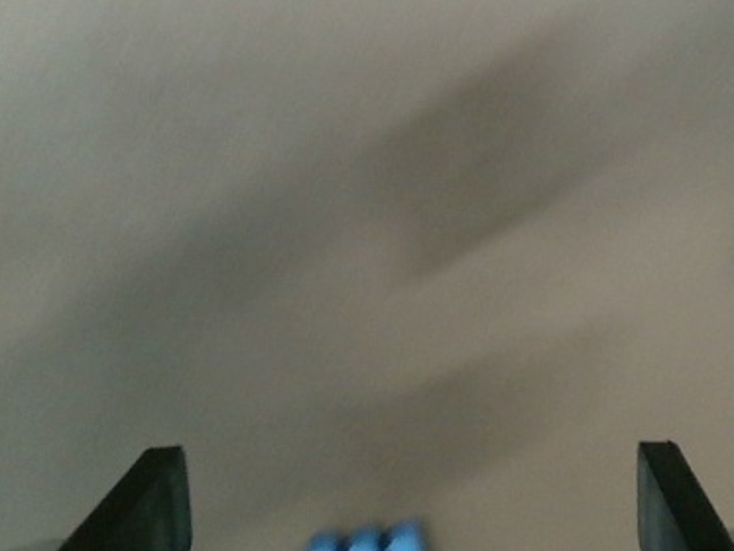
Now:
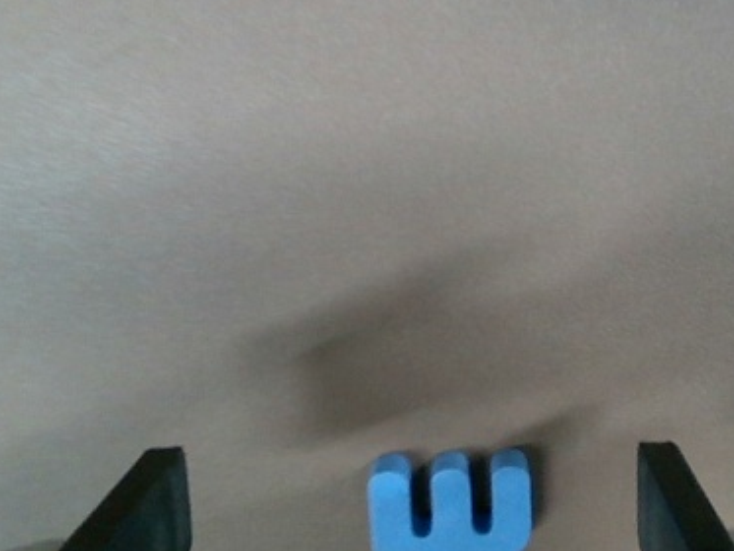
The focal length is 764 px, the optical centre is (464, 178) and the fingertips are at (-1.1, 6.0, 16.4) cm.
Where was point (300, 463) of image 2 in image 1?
[252, 538]
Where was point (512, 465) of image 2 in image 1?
[407, 537]
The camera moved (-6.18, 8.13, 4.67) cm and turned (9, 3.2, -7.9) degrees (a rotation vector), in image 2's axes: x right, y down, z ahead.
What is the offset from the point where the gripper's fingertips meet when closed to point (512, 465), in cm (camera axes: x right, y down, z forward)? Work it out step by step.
Same point in image 1: (407, 537)
Lens distortion: small
Without the rotation = (407, 537) rotated by (-9, -3.2, 7.9) degrees = (294, 684)
Shift in y = 684 − 465 = 219 px
Pixels from centre = 684 − 178 = 506 px
Depth = (focal length × move down − pixels from centre × move ahead) / shift = (764 × 8.13 − 506 × 4.67) / 219 = (6211.32 − 2363.02) / 219 = 3848.3 / 219 = 17.6 cm
Right of the camera = (x − centre x) × depth / focal length = (512 − 464) × 17.6 / 764 = 1.1 cm
Down from the camera = (y − centre y) × depth / focal length = (465 − 178) × 17.6 / 764 = 6.6 cm
Offset = (right, down, depth) − fingertips = (1.1, 6.6, 17.6) − (-1.1, 6.0, 16.4) = (2.2, 0.6, 1.2) cm
If I closed now, would that point be between the fingertips? maybe
